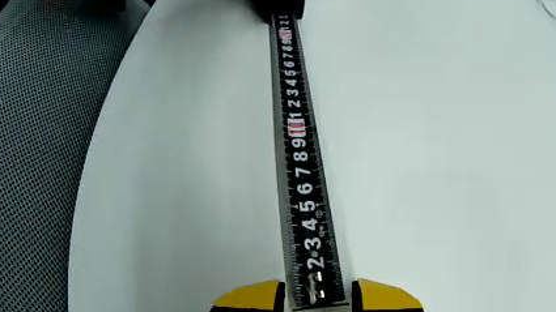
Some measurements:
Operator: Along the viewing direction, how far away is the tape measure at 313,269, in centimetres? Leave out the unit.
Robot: 12
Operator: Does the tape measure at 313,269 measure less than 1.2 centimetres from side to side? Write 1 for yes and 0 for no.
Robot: 0
